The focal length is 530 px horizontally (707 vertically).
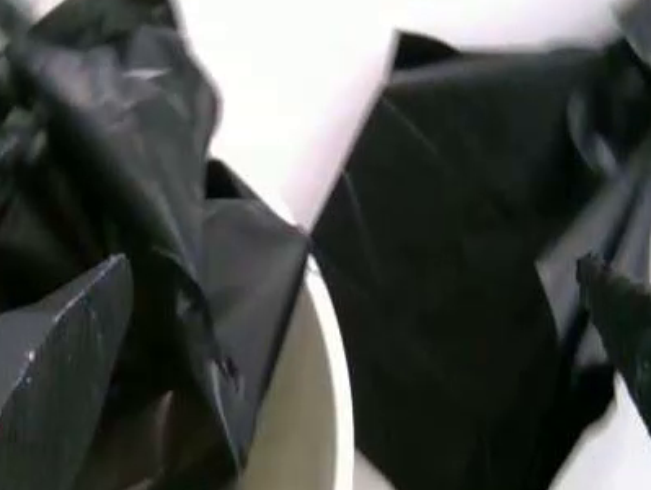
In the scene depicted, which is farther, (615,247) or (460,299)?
(460,299)

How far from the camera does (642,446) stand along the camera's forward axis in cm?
42.9

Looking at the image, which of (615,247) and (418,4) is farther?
(418,4)

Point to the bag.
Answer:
[134, 177]

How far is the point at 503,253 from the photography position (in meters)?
0.447

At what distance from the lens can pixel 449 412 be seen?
0.489 metres

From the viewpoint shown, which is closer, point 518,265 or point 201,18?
point 518,265

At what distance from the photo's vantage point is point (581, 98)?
0.403 meters

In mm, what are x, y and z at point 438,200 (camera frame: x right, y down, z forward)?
(95, -28, 463)

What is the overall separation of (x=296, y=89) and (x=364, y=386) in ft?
0.770

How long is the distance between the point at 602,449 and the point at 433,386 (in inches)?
5.56

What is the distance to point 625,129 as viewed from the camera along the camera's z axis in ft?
1.280

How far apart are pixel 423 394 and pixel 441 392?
0.056ft

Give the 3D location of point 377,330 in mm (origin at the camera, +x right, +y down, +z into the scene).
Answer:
(48, 61, 504)

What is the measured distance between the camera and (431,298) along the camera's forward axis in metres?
0.480

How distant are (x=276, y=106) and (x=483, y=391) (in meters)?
0.293

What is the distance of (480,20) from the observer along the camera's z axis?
1.503 feet

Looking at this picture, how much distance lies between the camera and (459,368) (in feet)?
1.571
